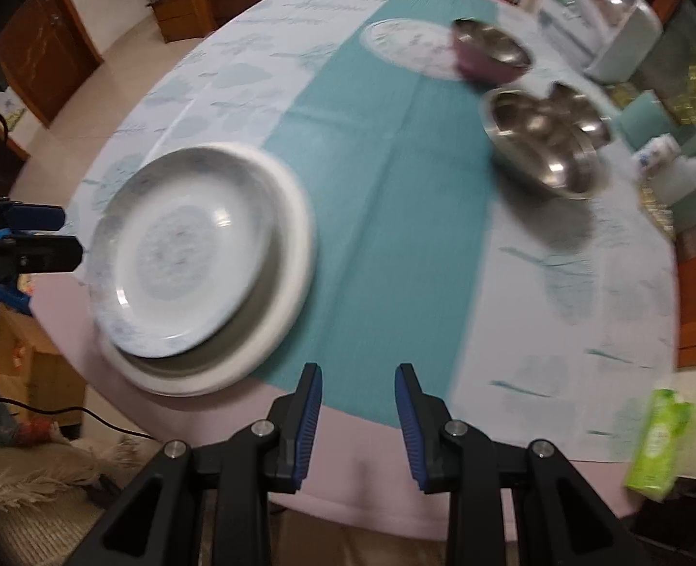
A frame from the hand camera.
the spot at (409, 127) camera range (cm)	26.9
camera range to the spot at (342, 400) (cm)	20.0
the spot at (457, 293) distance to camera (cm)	22.3
